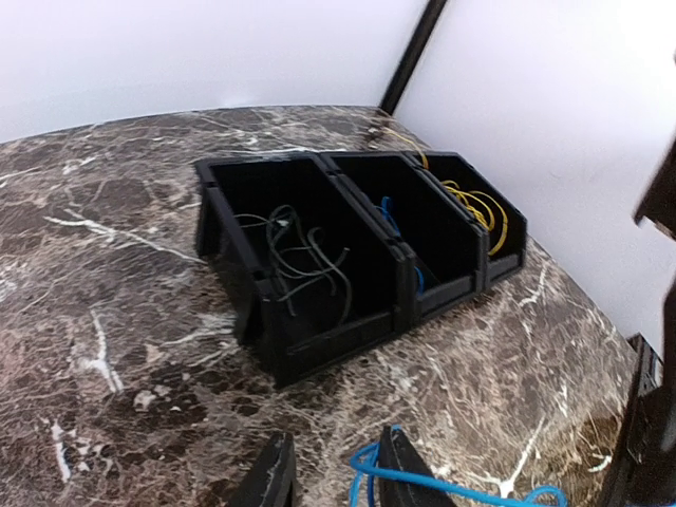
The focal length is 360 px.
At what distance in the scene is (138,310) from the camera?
25.0cm

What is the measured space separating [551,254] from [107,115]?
78.5cm

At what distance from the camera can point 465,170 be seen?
17.97 inches

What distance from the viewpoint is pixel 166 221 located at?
320 mm

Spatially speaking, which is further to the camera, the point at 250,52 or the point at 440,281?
the point at 250,52

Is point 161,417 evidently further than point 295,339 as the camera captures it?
No

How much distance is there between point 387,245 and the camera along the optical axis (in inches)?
10.75

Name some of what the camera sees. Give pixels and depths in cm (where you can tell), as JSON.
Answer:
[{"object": "blue cable", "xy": [465, 489]}, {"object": "grey cable", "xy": [301, 259]}, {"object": "yellow cable", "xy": [480, 206]}, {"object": "three-compartment black bin", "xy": [318, 338], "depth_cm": 23.7}]

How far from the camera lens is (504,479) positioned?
24.3cm

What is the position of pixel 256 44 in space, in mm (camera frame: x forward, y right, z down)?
(494, -114, -329)

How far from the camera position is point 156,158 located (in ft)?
1.244

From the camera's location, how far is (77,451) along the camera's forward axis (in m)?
0.164

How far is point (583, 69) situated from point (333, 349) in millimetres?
625

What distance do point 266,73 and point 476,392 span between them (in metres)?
0.553

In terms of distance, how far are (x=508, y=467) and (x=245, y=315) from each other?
10.10 inches

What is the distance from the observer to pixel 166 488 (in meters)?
0.173

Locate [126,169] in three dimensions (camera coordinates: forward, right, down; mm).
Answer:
(350, -223, -94)

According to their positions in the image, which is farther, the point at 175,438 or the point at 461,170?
the point at 461,170
